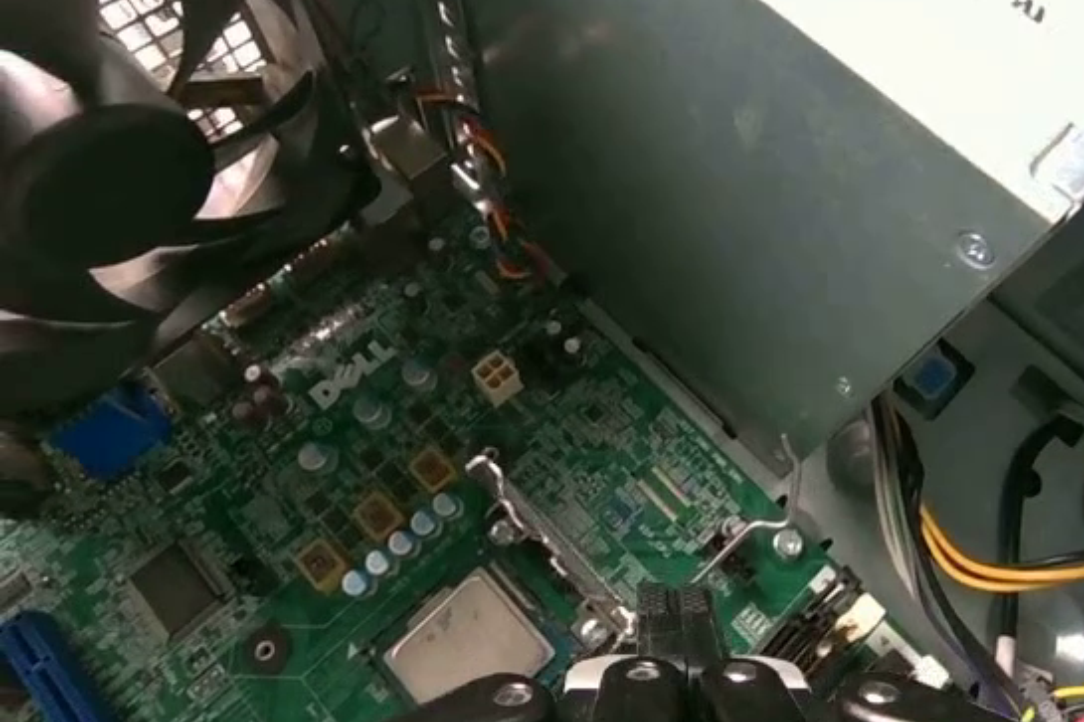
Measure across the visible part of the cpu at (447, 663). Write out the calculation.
Actual size ≈ 3.3 cm
Endpoints: (408, 693), (519, 609)
Size in pixels = √((519 − 408)² + (693 − 609)²) = 139 px
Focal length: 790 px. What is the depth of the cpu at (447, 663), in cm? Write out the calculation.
Distance = focal length × actual size / size in pixels = 790 × 3.3 / 139 = 18.8 cm
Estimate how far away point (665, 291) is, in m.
0.21
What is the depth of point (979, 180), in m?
0.10
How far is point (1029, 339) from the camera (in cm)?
26.2
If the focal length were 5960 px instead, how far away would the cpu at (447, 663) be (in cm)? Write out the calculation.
Distance = focal length × actual size / size in pixels = 5960 × 3.3 / 139 = 141.5 cm
